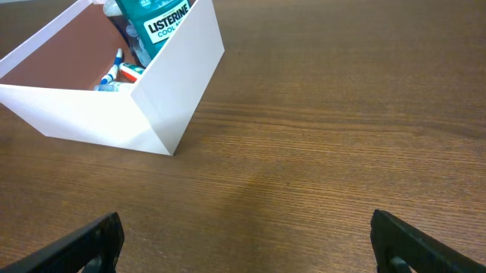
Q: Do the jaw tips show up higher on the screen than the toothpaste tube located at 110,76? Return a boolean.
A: False
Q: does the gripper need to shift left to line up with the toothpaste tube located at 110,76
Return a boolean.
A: True
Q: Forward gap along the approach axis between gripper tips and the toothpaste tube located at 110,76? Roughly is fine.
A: 26 cm
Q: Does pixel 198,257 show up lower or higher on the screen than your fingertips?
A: Lower
